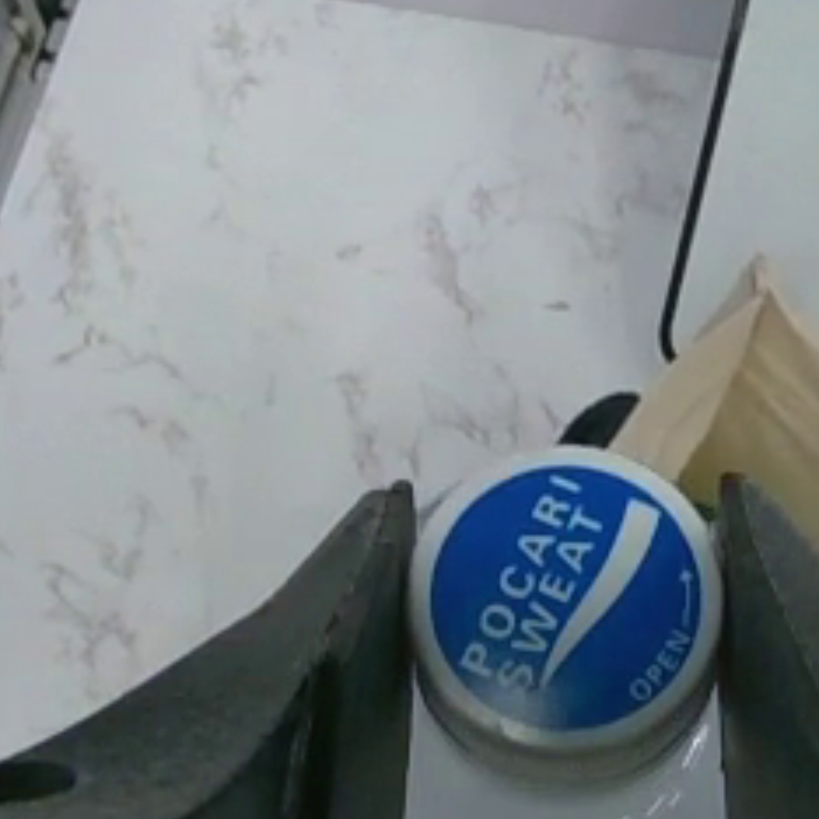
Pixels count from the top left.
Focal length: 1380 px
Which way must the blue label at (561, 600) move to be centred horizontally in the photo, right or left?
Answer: Left
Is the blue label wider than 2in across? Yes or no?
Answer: No
